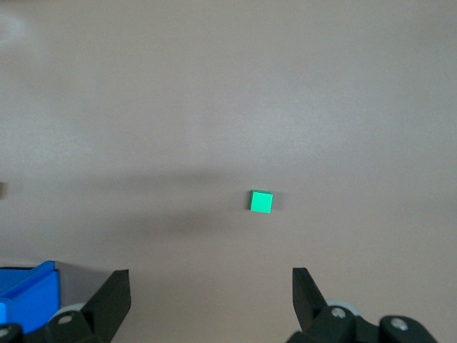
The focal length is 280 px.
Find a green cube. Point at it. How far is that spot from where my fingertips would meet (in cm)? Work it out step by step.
Where the fingertips would meet: pixel (212, 273), depth: about 16.4 cm
Green cube: pixel (261, 203), depth: about 49.8 cm
Forward = object depth - fingertip depth = 49.8 - 16.4 = 33.4 cm
Right of the fingertips: about 6.7 cm
Down from the fingertips: about -0.5 cm
Straight-line distance = sqrt(forward^2 + right^2 + down^2) = sqrt(33.4^2 + 6.7^2 + (-0.5)^2) = 34.1 cm
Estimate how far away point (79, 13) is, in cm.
50.5
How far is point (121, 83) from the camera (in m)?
0.515
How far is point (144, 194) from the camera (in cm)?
53.5
